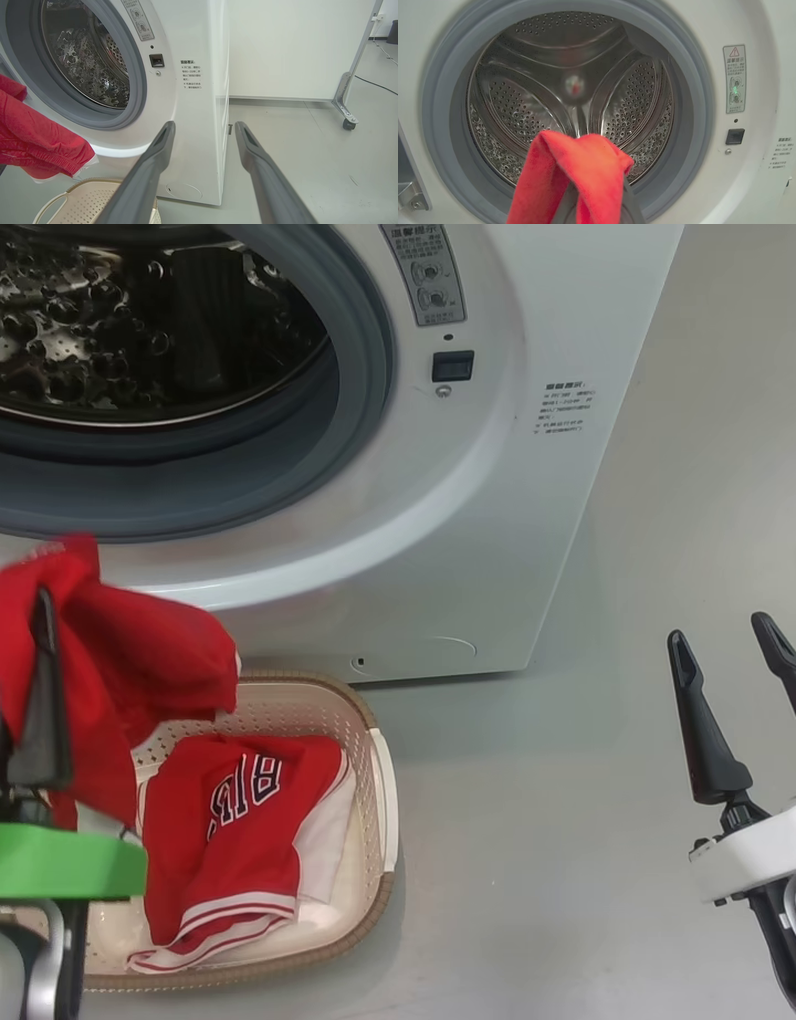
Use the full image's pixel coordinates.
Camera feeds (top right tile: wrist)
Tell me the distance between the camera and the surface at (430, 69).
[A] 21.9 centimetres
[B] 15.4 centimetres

A

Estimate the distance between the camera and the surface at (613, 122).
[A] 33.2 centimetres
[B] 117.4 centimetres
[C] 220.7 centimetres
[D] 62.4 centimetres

D

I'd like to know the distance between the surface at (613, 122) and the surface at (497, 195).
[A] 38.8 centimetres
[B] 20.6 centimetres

A

